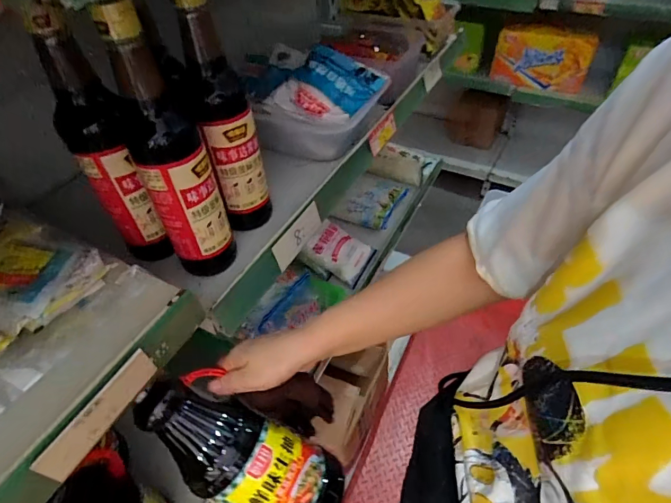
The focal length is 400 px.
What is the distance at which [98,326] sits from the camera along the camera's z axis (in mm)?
347

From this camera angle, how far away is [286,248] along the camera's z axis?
18.56 inches

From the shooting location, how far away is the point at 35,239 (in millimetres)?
377

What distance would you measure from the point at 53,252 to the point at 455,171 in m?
1.757

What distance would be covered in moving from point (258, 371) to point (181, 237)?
15.3 centimetres

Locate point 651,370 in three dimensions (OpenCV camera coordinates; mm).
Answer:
(138, 52, 173)

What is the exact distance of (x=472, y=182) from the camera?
6.153 ft

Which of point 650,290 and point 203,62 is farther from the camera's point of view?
point 203,62

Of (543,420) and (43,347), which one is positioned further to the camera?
(43,347)

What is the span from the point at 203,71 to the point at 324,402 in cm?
40.7

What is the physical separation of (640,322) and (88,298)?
405mm

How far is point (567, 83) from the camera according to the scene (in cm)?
153.3

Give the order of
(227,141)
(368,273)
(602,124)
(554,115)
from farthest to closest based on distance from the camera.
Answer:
(554,115), (368,273), (227,141), (602,124)

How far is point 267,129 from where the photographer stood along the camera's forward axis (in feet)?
1.870

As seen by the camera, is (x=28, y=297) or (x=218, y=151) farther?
(x=218, y=151)

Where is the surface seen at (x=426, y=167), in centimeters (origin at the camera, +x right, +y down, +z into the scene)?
(25.6, -23.5, 111.1)

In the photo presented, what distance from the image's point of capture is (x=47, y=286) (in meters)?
0.347

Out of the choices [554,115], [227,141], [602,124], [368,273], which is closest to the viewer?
[602,124]

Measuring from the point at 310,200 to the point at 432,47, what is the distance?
496mm

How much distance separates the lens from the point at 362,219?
96.5cm

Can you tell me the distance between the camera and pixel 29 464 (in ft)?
0.854

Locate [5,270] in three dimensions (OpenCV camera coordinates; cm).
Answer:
(-29.0, 1.6, 34.9)

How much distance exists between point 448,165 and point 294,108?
4.785 ft
